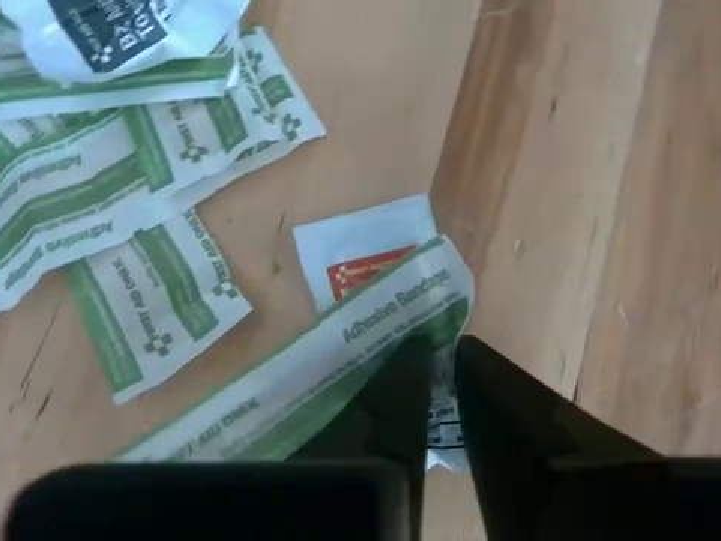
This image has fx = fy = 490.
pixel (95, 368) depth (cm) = 10
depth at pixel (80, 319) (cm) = 10
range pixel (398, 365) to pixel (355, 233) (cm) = 3
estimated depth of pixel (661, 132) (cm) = 10
